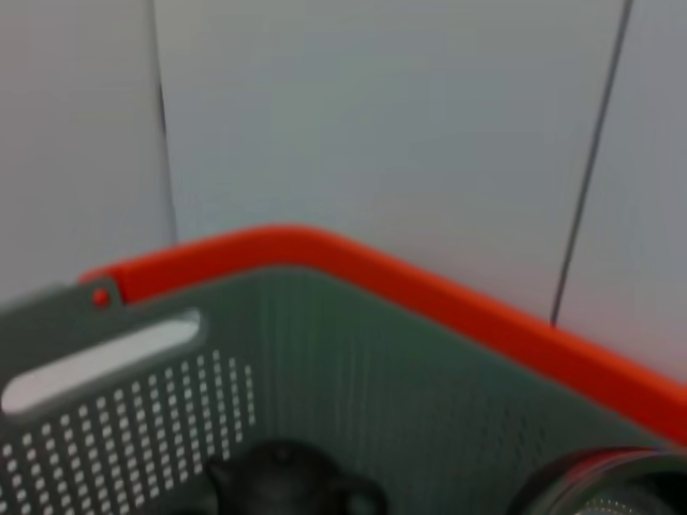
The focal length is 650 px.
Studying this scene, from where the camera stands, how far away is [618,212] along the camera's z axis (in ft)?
0.985

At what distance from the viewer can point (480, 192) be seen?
35.3 cm

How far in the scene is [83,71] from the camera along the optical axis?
504mm

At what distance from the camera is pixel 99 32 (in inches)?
19.65

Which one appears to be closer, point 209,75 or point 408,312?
point 408,312

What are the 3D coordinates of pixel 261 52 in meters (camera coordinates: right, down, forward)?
(-0.060, -0.141, 0.443)

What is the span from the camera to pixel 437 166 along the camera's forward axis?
36.8 centimetres

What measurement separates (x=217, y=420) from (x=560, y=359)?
225 mm

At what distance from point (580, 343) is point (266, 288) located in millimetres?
187

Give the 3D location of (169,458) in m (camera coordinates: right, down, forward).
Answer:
(-0.112, 0.123, 0.406)

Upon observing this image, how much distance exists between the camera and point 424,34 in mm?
348

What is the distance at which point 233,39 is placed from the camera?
45.9cm

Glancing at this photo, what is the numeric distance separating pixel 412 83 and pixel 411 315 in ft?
0.425

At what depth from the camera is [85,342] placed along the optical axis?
34.1cm

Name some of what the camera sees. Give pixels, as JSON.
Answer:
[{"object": "glass teacup", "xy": [612, 483]}]

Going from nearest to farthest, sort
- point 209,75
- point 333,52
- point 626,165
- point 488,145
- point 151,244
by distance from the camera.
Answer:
point 626,165, point 488,145, point 333,52, point 209,75, point 151,244

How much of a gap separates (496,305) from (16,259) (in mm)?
402

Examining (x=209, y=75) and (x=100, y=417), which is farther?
(x=209, y=75)
